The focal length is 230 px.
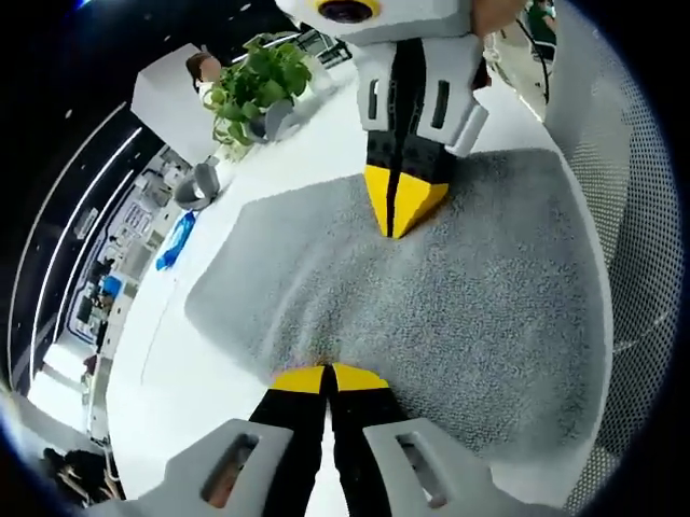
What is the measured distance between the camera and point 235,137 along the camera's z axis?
54.1cm

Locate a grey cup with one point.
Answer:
[194, 189]

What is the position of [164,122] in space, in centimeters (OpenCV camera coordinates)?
(-260.4, -212.1, 220.8)

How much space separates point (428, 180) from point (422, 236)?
0.130ft

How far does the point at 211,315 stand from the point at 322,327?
0.124m

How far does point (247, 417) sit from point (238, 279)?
12.5 centimetres

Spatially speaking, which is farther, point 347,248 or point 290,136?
point 290,136

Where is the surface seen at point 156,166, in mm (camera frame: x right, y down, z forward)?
(-4639, -2477, 4143)

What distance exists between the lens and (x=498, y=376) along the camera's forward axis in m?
0.077

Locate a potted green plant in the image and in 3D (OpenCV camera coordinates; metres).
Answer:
[253, 86], at (-0.211, -0.450, 0.428)

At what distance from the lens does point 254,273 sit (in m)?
0.198

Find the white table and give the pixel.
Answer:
(313, 140)

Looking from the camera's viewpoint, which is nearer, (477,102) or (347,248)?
(477,102)

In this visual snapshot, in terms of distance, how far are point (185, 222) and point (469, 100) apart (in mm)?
656

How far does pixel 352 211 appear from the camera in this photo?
0.178 metres

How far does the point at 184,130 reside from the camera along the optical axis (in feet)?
7.622

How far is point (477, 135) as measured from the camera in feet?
0.272

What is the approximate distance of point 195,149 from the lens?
263.5cm

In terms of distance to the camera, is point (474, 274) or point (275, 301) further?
point (275, 301)

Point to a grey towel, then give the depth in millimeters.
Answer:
(431,312), 112 millimeters

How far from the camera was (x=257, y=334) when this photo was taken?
0.161 meters
